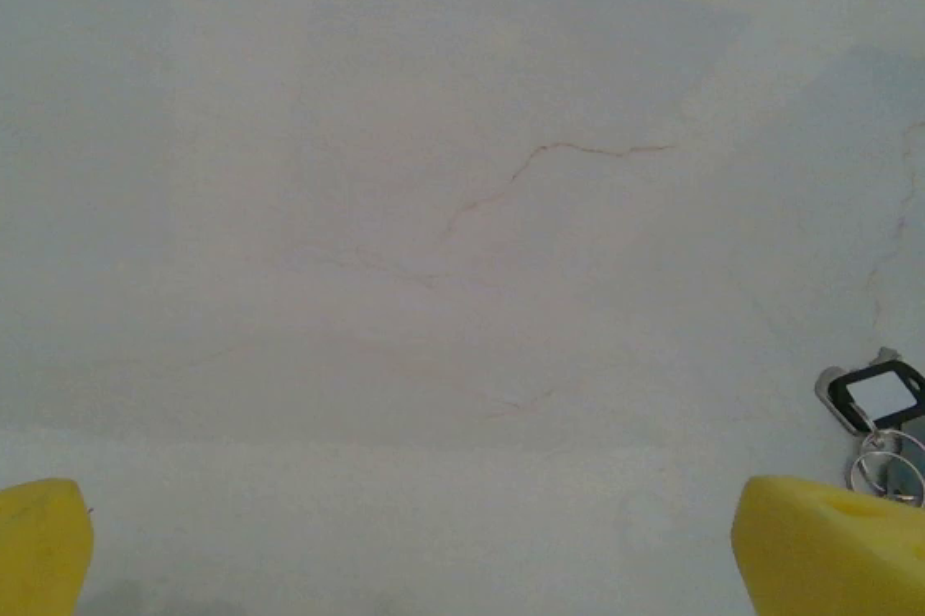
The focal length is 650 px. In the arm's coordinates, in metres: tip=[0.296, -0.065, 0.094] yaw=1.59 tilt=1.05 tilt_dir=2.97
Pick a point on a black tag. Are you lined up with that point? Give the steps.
Black tag: at (876, 396)
Where the gripper would land, going straight down: (312, 581)
Offset right in the image ≈ 0.210 m
Offset up in the image ≈ 0.067 m
Image right, in the arm's axes = (cos(yaw), sin(yaw)) = (cos(1.59), sin(1.59)) = (-0.019, 1.000)
Image up, in the arm's axes = (-sin(yaw), cos(yaw)) = (-1.000, -0.019)
Move = offset right × image right + offset up × image up = 0.210 × (-0.019, 1.000) + 0.067 × (-1.000, -0.019) = (-0.071, 0.209) m
Goal = tip + move = (0.296, -0.065) + (-0.071, 0.209) = (0.225, 0.144) m
Distance to move = √((-0.071)² + 0.209²) = 0.221 m
Lined up (within 0.02 m)? 0.221 ≥ 0.02, so no
